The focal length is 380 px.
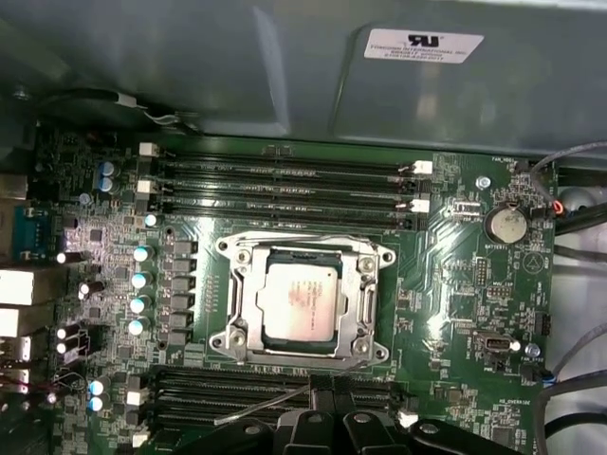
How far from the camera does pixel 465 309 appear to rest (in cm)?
21.5

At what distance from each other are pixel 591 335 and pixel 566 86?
0.386 ft

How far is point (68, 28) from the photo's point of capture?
0.381 ft

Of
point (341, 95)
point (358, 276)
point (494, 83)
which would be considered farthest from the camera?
point (358, 276)

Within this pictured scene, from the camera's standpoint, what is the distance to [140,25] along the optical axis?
11.1 centimetres

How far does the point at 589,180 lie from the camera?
229 mm

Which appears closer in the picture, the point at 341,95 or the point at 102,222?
the point at 341,95

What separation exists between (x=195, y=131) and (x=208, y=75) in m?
0.076

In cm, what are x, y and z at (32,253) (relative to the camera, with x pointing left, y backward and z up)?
(15.5, -21.2, -1.2)

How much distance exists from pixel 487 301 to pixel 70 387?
247mm

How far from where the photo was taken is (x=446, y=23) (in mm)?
93

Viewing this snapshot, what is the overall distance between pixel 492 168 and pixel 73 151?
9.60 inches

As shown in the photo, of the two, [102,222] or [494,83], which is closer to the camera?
[494,83]

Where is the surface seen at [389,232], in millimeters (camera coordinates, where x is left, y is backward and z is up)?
(-49, -216, 0)

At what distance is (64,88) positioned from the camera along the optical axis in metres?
0.159

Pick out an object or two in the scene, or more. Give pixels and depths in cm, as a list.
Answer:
- thin metal locking lever (261,405): 21.0 cm
- cpu cover (365,303): 20.9 cm

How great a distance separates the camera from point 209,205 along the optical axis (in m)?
0.215

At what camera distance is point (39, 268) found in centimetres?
19.6
